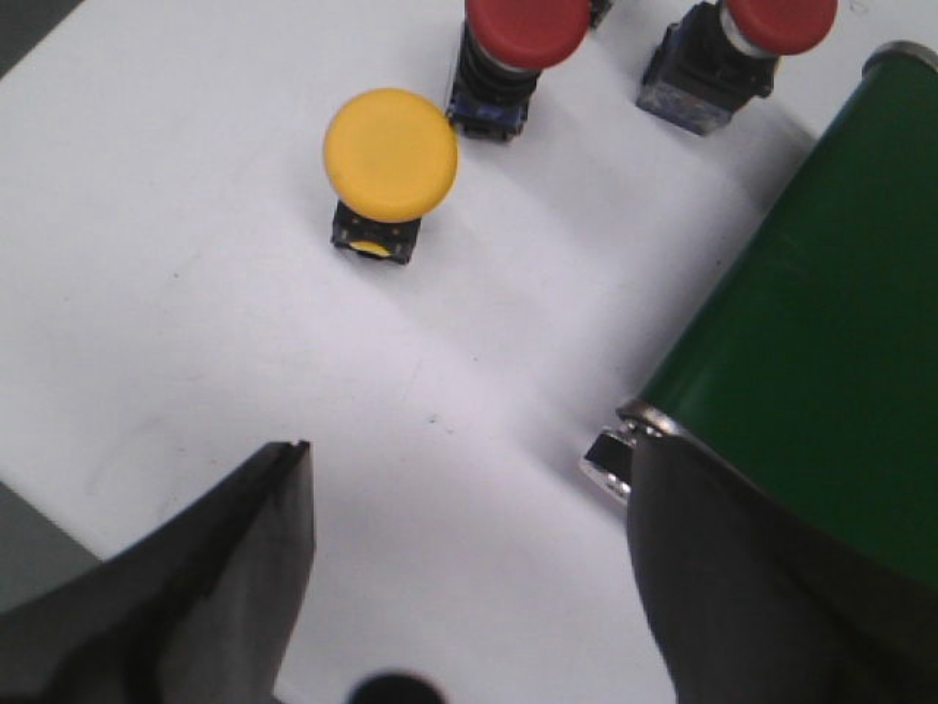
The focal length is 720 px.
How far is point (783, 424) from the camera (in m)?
0.219
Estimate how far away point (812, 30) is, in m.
0.231
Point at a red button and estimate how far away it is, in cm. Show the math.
Pixel: (529, 35)
Opposite edges: (475, 35), (582, 35)
Size in pixels = 582 - 475 = 107 px
Actual size ≈ 3.2 cm
Depth = focal length * actual size / size in pixels = 720 * 3.2 / 107 = 21.5 cm
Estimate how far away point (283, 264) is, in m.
0.267
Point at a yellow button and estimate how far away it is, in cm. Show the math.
Pixel: (389, 150)
Opposite edges: (391, 88), (391, 222)
Size in pixels = 222 - 88 = 134 px
Actual size ≈ 3.8 cm
Depth = focal length * actual size / size in pixels = 720 * 3.8 / 134 = 20.4 cm
